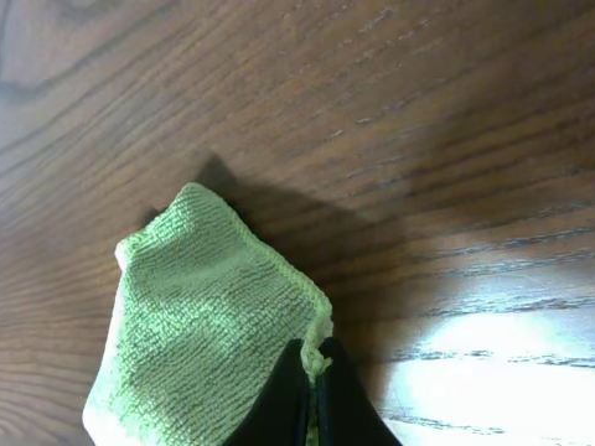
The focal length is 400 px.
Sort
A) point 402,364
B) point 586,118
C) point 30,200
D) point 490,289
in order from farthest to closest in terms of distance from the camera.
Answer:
point 30,200, point 402,364, point 490,289, point 586,118

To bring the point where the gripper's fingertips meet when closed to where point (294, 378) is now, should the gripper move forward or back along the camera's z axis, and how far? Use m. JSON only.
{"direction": "back", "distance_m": 0.023}

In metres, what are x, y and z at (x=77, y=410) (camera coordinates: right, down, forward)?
(-0.160, 0.137, 0.296)

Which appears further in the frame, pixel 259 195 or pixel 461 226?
pixel 259 195

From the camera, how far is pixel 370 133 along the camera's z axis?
0.121 metres

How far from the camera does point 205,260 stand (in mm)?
146

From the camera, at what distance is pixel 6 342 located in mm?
346

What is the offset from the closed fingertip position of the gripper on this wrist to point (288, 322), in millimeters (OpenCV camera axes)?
(-6, -4, 30)

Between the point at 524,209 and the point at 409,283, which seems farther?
the point at 409,283

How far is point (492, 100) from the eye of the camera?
0.330ft

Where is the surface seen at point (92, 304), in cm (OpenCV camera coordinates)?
(-12.3, 4.9, 24.5)

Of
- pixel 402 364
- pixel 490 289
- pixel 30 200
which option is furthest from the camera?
pixel 30 200

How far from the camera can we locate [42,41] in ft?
0.687

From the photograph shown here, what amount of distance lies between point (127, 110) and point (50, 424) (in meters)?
0.291

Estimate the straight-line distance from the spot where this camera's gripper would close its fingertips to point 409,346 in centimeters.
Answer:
4.9

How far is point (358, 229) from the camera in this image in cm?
13.1

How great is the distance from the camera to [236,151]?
0.153 meters

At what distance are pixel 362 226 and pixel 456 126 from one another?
0.042m

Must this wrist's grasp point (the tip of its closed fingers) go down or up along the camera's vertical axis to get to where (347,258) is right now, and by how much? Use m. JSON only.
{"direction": "up", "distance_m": 0.023}

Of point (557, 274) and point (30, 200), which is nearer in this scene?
point (557, 274)

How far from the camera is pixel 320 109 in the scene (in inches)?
5.07

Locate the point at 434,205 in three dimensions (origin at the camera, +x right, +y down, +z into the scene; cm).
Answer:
(4.0, -0.5, 11.5)

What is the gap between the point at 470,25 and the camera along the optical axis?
9.9cm

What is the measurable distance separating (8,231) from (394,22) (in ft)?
0.984

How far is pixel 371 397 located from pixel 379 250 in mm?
56

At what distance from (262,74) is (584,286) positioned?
115mm

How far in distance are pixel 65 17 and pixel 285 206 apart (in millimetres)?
149
